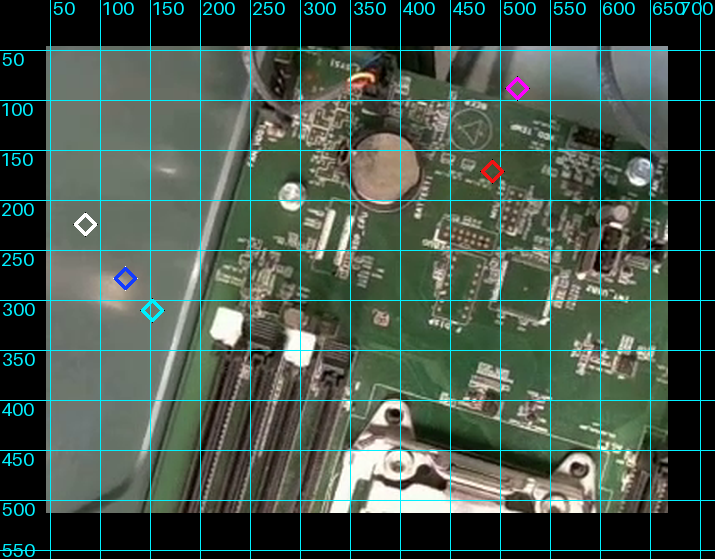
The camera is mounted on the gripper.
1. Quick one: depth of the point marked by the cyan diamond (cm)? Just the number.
17.3
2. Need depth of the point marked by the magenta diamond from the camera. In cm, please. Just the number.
20.9
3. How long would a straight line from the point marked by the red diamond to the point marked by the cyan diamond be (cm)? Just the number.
10.1
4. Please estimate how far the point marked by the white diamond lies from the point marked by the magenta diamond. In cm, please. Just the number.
13.7
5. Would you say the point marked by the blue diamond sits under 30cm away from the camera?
Yes.
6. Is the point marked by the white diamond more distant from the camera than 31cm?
No.
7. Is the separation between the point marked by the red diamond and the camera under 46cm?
Yes.
